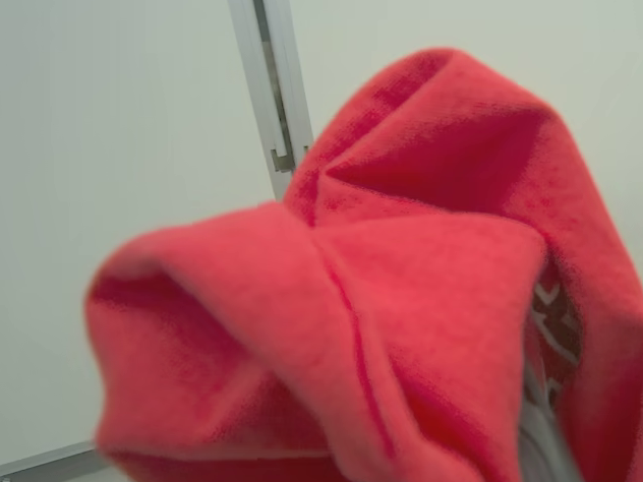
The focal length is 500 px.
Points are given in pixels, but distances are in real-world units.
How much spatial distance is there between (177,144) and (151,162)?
47mm

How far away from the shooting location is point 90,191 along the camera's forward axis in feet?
2.771

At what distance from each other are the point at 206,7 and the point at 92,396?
25.44 inches

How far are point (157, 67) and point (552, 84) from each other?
66.2 centimetres

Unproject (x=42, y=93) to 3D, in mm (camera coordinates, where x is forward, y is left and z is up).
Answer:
(800, 369, 198)

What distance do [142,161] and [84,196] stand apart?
9.8 centimetres

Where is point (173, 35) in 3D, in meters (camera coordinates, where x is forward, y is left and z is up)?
(0.803, 0.201, 0.290)

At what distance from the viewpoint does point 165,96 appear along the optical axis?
2.704ft

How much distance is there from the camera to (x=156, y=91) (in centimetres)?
82.0

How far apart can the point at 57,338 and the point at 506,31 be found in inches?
35.40

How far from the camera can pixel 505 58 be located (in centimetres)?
86.9

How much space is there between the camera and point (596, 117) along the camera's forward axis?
925 mm

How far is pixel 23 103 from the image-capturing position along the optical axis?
801 millimetres

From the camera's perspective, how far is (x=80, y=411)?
93.3 cm

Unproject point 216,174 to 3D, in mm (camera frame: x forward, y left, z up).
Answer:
(865, 159, 102)

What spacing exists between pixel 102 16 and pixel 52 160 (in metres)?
0.211

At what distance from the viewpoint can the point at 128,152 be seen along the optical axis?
2.748ft

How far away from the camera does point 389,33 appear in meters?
0.839
